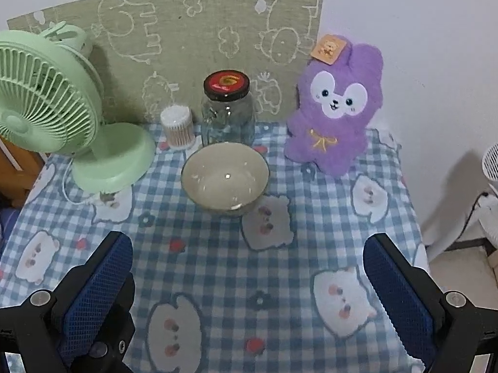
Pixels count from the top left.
foreground pick, the bowl vs the green fan: the green fan
the purple plush physical width: 127 millimetres
camera depth of the purple plush: 443 millimetres
